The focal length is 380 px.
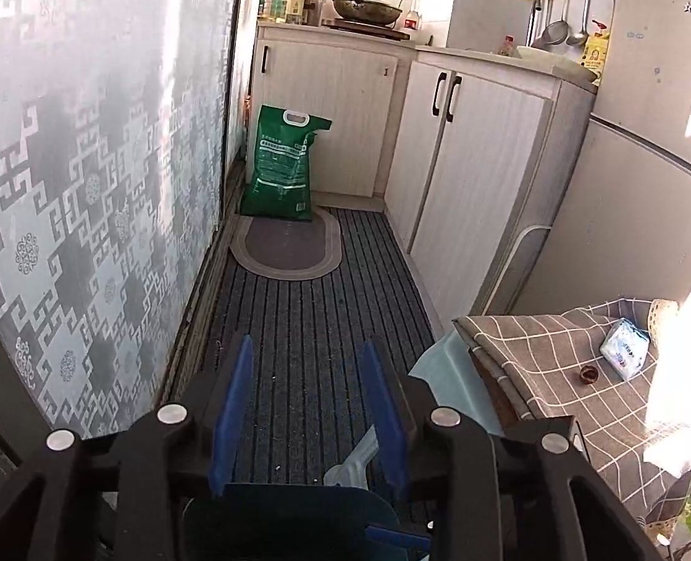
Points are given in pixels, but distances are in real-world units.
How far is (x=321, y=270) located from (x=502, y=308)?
0.603 m

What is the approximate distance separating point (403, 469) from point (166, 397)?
24.91 inches

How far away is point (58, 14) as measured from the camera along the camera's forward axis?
0.153 meters

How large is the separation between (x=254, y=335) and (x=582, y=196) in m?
0.787

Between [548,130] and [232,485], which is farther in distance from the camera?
[548,130]

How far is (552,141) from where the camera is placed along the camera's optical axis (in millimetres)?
589

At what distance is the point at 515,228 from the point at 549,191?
4.04 inches

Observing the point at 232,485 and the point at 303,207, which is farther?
the point at 303,207

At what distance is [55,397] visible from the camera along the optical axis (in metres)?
0.234

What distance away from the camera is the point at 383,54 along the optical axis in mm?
1231

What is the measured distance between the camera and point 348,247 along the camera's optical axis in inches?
53.01

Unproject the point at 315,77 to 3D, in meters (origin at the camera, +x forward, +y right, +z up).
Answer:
(1.262, -0.099, 0.751)

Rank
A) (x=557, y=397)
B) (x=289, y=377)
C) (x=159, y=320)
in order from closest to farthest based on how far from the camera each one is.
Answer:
(x=557, y=397), (x=159, y=320), (x=289, y=377)

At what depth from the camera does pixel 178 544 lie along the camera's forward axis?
4.6 cm

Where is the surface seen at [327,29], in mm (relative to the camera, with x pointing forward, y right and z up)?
(1158, -44, 903)

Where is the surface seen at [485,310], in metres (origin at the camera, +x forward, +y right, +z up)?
(0.797, 0.309, -0.070)

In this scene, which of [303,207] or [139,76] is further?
[303,207]

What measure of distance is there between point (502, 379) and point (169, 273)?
527 millimetres

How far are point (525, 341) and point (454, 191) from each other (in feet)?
2.181

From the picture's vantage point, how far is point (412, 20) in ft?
4.914

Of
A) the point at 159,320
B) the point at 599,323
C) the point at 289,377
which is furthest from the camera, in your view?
the point at 289,377

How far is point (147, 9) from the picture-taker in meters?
0.292

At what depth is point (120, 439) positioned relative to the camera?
0.228 ft
